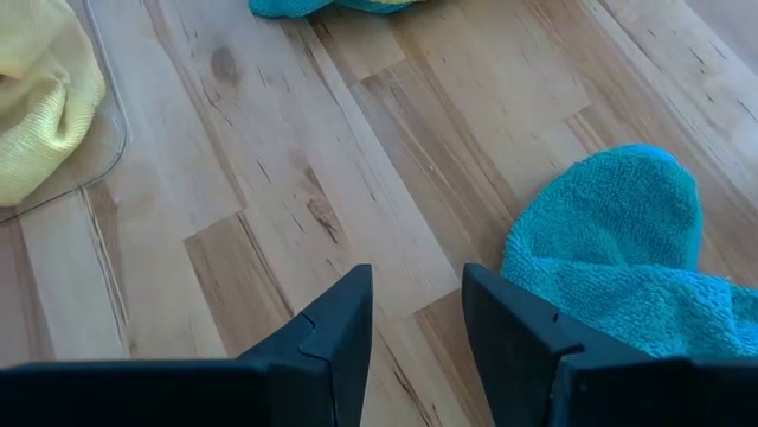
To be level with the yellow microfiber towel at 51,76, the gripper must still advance 15.6 cm.
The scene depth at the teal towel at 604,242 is 20.7 cm.
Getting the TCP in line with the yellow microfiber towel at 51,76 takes 21.9 cm to the left and 5.3 cm up.
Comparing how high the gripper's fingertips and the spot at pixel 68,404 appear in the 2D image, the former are higher.
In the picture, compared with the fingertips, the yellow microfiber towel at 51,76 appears higher.
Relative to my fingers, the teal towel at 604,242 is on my right.
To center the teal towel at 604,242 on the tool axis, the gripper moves 10.8 cm to the right and 3.1 cm down.
